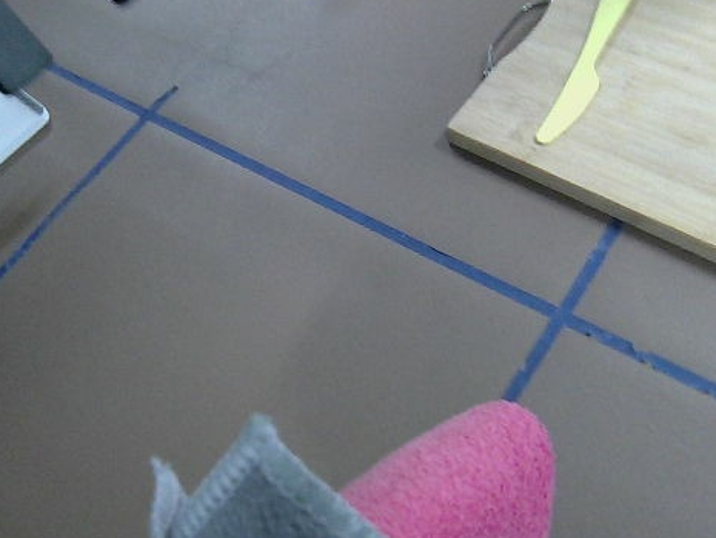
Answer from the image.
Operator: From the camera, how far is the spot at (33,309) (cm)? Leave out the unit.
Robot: 55.3
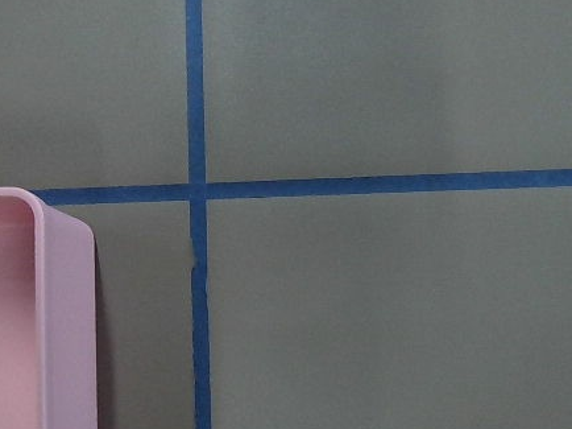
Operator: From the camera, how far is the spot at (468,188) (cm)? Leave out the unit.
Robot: 37.4
